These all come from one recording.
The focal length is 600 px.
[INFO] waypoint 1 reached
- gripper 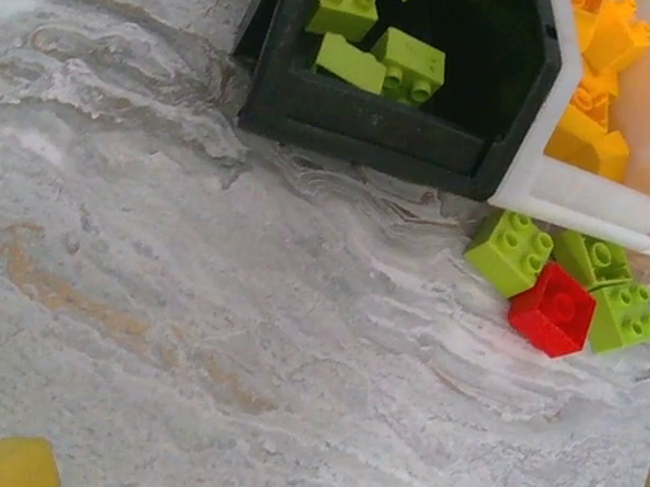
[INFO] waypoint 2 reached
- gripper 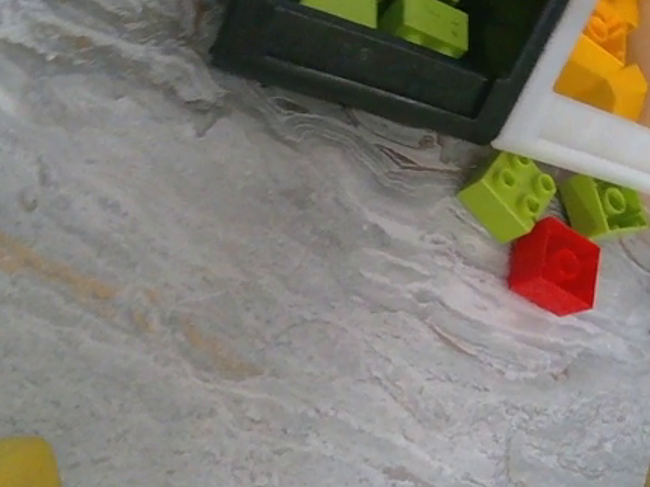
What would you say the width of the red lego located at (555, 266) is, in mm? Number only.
40
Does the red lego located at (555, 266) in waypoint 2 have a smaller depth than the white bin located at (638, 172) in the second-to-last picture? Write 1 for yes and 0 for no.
1
